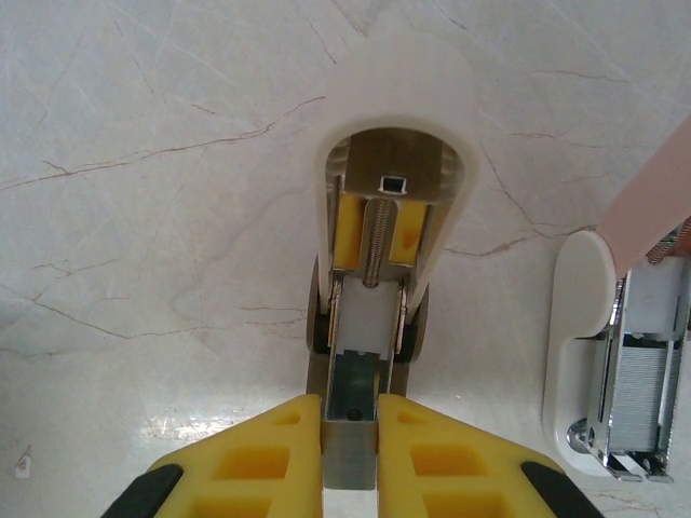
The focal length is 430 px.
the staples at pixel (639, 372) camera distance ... 10 cm.
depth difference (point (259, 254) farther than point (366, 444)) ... 4 cm.
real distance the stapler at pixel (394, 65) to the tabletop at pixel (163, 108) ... 9 cm.
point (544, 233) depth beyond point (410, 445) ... 5 cm.
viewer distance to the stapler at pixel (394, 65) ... 5 cm.
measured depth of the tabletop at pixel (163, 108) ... 12 cm.
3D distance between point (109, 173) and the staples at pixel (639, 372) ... 15 cm.
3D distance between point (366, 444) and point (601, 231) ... 7 cm.
